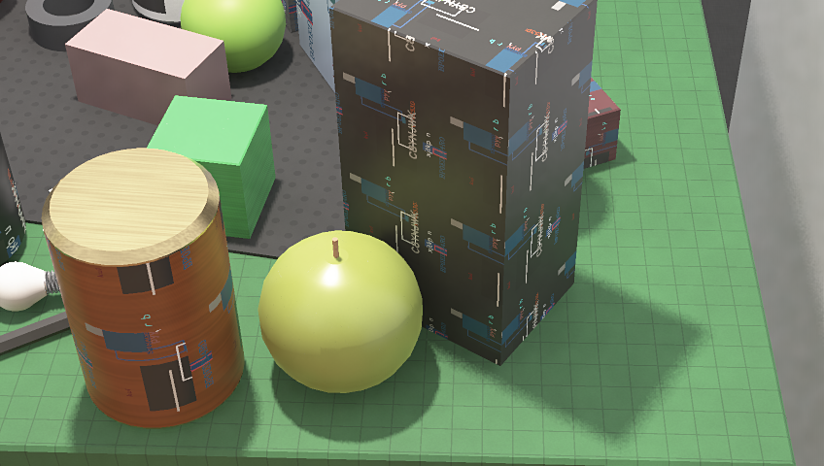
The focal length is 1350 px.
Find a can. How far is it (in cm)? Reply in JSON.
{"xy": [147, 285], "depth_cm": 54.9}
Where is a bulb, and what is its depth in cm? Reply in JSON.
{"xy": [24, 285], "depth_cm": 65.7}
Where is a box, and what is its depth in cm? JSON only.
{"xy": [467, 151], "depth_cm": 56.4}
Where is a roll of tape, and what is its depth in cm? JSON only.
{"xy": [56, 22], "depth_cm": 82.5}
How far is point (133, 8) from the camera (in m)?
0.871
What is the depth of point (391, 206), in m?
0.616
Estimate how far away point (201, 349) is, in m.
0.587
